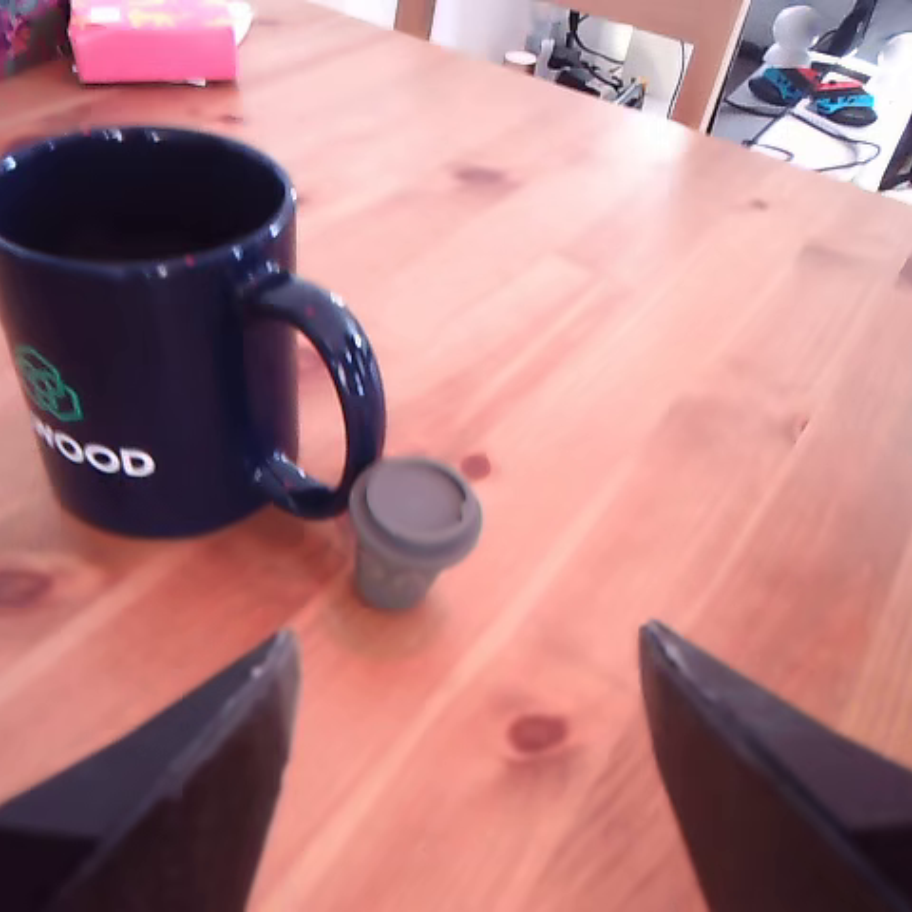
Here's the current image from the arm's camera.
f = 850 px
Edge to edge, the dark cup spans 8.7 cm.
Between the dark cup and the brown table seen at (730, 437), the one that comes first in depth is the dark cup.
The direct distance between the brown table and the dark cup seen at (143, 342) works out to 21.6 cm.
